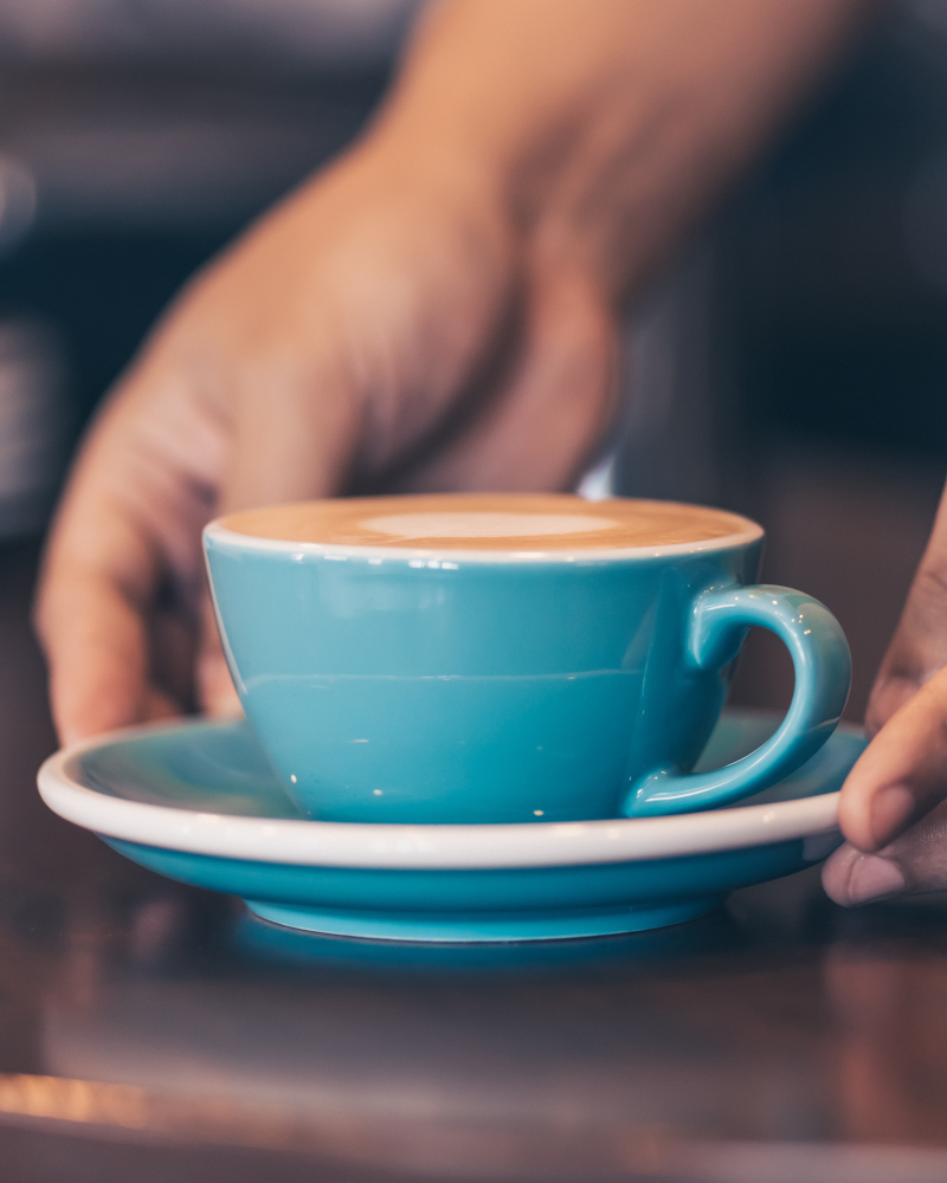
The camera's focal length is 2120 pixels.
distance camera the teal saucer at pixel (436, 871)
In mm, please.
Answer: 340 mm
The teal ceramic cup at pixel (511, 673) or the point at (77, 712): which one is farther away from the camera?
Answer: the point at (77, 712)
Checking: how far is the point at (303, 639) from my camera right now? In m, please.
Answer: 0.380 m
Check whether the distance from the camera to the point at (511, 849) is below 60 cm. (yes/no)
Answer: yes
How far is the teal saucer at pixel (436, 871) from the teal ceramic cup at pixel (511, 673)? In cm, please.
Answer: 4.4 cm
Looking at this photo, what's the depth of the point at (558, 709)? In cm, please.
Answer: 37.3 cm
